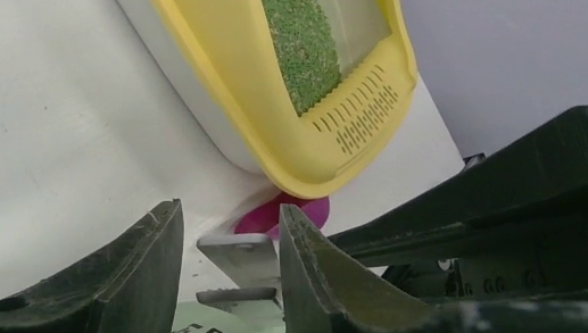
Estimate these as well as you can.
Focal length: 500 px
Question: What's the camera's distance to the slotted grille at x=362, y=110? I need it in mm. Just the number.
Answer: 497

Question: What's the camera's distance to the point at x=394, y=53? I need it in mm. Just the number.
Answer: 551

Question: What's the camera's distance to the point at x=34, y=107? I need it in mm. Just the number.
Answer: 364

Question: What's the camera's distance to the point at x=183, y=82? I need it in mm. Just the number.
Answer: 430

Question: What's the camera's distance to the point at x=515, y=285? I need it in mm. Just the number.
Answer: 168

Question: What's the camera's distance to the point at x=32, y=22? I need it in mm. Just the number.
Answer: 376

